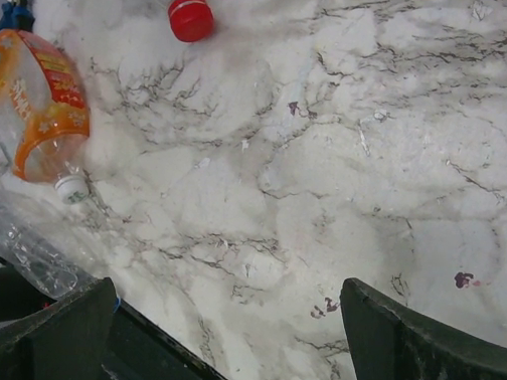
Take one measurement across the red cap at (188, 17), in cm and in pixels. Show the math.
True size ≈ 3.2 cm
Endpoints: (170, 21), (211, 13)
Size in pixels = sqrt((211 - 170)^2 + (21 - 13)^2) = 42 px
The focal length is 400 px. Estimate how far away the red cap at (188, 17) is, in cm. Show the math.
Distance = focal length * true size / size in pixels = 400 * 3.2 / 42 = 30.5 cm
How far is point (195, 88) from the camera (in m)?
0.328
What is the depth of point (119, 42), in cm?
39.2
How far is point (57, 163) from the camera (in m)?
0.425
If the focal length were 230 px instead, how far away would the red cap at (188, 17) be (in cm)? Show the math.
Distance = focal length * true size / size in pixels = 230 * 3.2 / 42 = 17.5 cm
